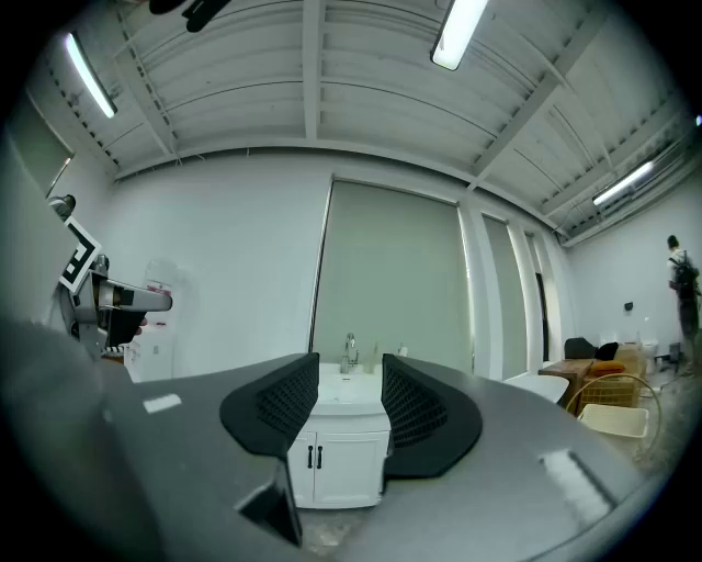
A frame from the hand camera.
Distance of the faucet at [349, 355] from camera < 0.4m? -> No.
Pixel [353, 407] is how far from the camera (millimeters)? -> 530mm.
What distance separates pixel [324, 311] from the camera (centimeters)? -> 124.6cm.
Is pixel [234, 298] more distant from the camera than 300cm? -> No.
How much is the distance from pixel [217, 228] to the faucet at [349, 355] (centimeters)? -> 147.1cm.
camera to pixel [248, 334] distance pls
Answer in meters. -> 0.993m.
